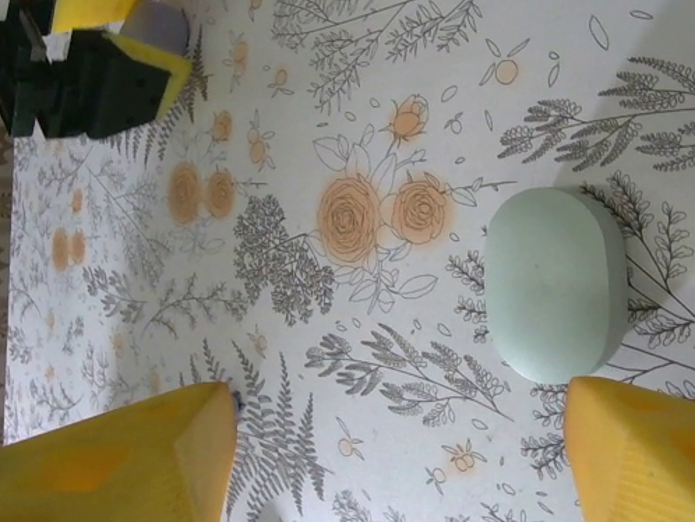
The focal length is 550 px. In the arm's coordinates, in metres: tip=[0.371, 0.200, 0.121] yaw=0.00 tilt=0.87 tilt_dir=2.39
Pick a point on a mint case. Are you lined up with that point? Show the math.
Mint case: pixel (557, 284)
Where the gripper would land if it went straight down: (585, 343)
Error right in the image ≈ -0.006 m
Error up in the image ≈ 0.017 m
Image right, in the arm's axes = (cos(yaw), sin(yaw)) = (cos(0.00), sin(0.00)) = (1.000, 0.000)
Image up, in the arm's axes = (-sin(yaw), cos(yaw)) = (0.000, 1.000)
Move = error right * image right + error up * image up = -0.006 * (1.000, 0.000) + 0.017 * (0.000, 1.000) = (-0.006, 0.017) m
New position = tip + move = (0.371, 0.200) + (-0.006, 0.017) = (0.365, 0.217) m
Length of the move = sqrt((-0.006)^2 + 0.017^2) = 0.018 m
Lined up (within 0.02 m)? 0.018 < 0.02, so yes
